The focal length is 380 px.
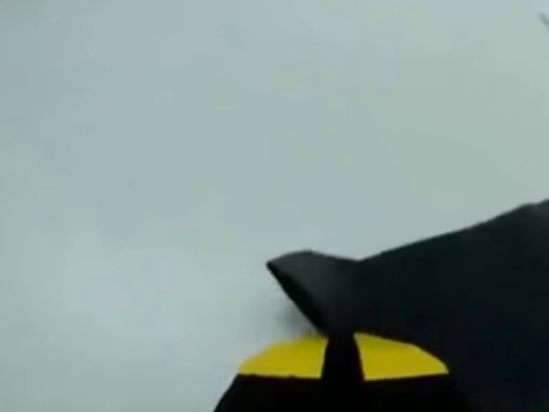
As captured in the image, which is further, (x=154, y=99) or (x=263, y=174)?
(x=154, y=99)

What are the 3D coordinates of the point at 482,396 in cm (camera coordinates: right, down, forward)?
(7.3, 7.3, 11.0)

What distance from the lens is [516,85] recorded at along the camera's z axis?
0.24 metres

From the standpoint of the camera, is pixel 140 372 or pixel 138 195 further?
pixel 138 195

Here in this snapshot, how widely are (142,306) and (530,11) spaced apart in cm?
49.0

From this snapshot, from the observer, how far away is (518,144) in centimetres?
20.1

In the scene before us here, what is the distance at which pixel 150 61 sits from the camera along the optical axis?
12.23 inches

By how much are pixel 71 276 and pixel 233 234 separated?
0.10 m

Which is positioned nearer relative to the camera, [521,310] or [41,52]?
[521,310]

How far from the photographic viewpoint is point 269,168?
21.1 cm

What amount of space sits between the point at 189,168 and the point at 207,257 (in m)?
0.06

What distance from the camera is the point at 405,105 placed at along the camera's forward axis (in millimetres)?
233

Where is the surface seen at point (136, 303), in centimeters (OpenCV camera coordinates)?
(-6.8, 4.7, 17.0)

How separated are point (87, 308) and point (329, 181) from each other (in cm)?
14.6

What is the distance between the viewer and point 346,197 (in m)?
0.19

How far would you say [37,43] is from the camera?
41.1 cm

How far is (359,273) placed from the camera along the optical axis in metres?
0.15

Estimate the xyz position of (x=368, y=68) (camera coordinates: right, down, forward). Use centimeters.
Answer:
(6.9, -10.4, 26.4)

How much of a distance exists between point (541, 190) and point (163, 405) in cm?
22.5

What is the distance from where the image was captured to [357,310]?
5.30 inches

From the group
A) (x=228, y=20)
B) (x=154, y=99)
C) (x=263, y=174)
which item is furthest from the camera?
(x=228, y=20)

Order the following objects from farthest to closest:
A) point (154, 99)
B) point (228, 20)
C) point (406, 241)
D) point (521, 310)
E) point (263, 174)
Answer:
point (228, 20)
point (154, 99)
point (263, 174)
point (406, 241)
point (521, 310)

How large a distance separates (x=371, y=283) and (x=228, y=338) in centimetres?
6.5
